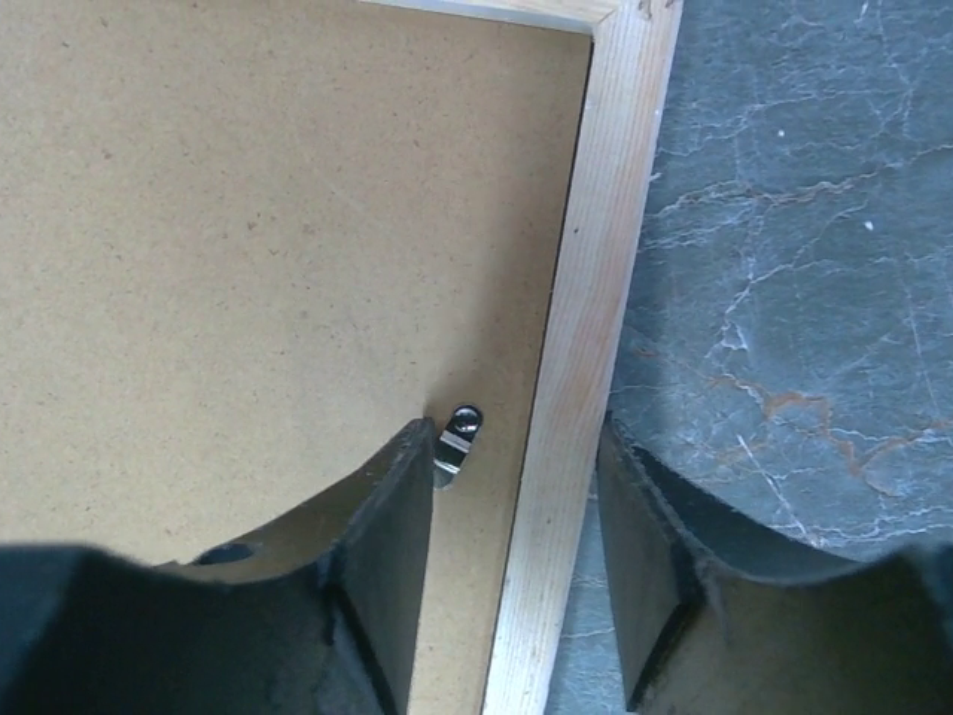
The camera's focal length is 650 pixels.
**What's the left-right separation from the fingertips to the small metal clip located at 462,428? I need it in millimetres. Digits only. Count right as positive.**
-13

